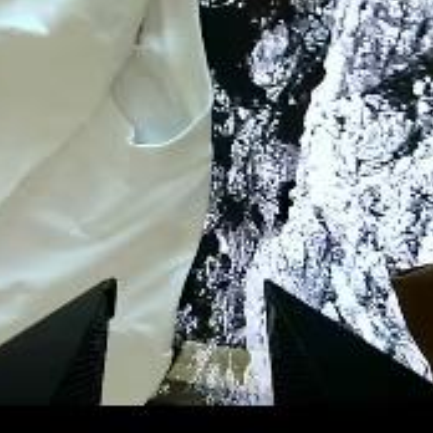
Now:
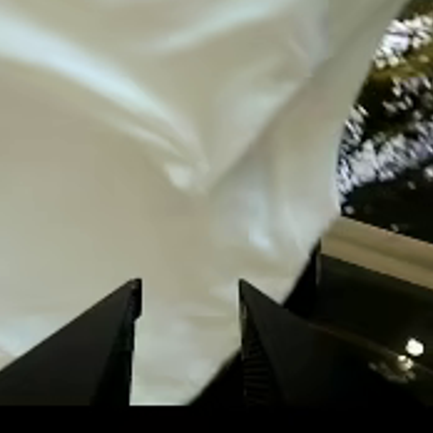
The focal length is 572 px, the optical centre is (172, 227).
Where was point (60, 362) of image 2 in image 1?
on the gripper
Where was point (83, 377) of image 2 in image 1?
on the gripper
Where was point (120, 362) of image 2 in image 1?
on the gripper
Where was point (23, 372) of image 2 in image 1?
on the gripper
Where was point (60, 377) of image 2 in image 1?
on the gripper
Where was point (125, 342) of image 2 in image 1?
on the gripper
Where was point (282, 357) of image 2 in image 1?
on the gripper
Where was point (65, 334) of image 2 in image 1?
on the gripper
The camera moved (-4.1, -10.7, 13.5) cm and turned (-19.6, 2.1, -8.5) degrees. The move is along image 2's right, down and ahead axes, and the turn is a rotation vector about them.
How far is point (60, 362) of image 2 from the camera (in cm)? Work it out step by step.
Same point in image 1: it moves with the camera, so can't triangulate
Depth ≈ 12.3 cm
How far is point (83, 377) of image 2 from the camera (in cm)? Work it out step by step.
Same point in image 1: it moves with the camera, so can't triangulate
Depth ≈ 12.7 cm
